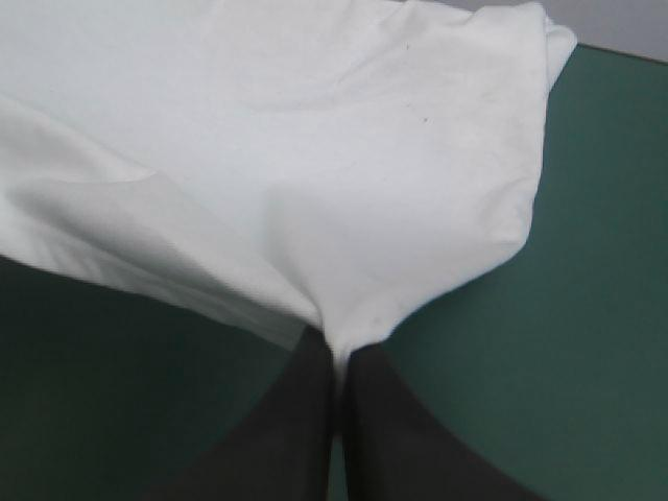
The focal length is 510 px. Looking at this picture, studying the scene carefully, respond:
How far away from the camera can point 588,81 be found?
353 millimetres

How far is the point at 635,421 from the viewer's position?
0.296m

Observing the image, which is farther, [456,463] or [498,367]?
[498,367]

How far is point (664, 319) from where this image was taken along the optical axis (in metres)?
0.309

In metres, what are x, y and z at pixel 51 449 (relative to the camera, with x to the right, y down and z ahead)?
(-0.169, 0.134, 0.312)

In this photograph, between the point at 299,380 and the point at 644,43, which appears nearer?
the point at 299,380

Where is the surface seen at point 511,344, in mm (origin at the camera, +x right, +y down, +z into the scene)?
(108, 72, 313)

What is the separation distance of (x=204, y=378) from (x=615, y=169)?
0.959 ft

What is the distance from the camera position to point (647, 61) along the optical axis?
0.354m

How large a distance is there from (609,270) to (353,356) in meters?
0.274

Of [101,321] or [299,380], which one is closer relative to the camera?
[299,380]

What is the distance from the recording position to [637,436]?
294 millimetres

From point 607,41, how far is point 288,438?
37.7 cm

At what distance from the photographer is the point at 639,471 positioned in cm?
28.9

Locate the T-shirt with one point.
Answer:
[346,157]

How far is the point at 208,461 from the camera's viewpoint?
0.067 meters

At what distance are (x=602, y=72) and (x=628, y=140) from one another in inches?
2.03

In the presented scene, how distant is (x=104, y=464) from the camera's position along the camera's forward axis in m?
0.309
